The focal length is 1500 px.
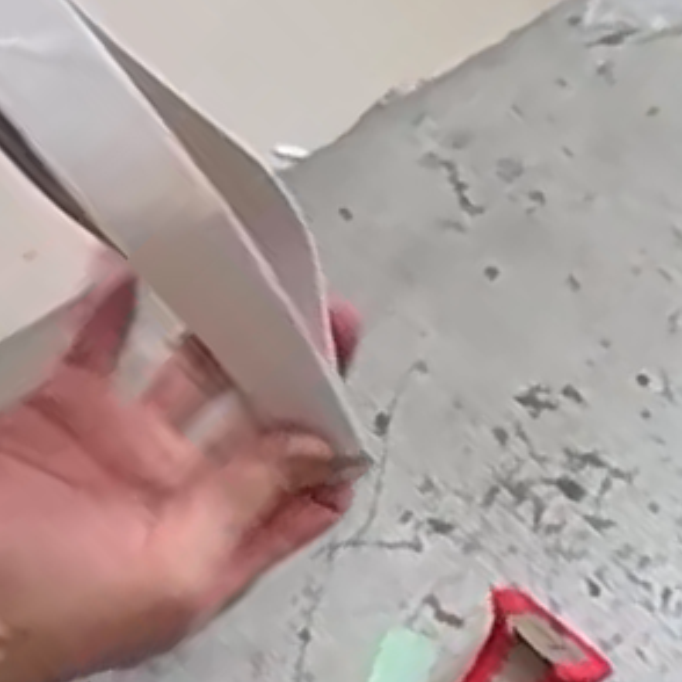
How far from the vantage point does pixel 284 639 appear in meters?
0.59

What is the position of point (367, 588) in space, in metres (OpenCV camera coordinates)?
(0.011, 0.100, 0.602)

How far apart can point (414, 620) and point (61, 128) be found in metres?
0.31

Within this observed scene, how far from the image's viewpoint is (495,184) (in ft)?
2.50

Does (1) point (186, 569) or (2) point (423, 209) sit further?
(2) point (423, 209)

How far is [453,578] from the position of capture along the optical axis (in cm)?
61.1

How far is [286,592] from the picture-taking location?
60.1cm

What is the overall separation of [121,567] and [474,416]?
29.9 centimetres

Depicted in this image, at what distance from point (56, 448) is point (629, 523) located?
289mm

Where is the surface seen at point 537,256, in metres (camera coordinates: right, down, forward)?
(0.095, -0.041, 0.731)

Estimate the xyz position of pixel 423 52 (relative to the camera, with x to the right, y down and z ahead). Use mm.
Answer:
(50, -175, 927)

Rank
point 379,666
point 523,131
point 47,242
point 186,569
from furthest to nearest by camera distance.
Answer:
point 523,131 > point 47,242 > point 379,666 > point 186,569

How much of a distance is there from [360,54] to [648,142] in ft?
0.72

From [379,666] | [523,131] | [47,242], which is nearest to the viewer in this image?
[379,666]

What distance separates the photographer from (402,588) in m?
0.60

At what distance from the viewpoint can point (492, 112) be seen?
31.36 inches

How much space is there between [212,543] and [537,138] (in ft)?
1.43

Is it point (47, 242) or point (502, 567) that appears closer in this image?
point (502, 567)

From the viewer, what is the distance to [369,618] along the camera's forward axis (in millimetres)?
592

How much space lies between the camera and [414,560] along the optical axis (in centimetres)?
61.5

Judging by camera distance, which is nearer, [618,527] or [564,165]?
[618,527]

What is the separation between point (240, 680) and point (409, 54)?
1.546ft

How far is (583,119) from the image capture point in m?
0.79
